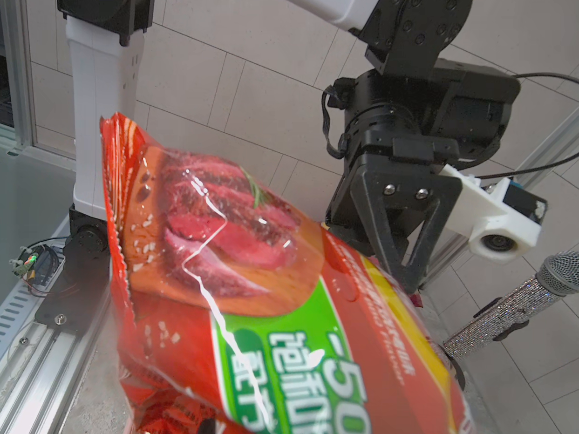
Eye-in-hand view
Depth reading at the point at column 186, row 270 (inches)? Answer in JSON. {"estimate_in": 3.5}
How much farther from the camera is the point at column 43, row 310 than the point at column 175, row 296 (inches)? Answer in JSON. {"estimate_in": 11.4}
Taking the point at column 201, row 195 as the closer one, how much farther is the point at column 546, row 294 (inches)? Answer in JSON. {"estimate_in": 14.5}
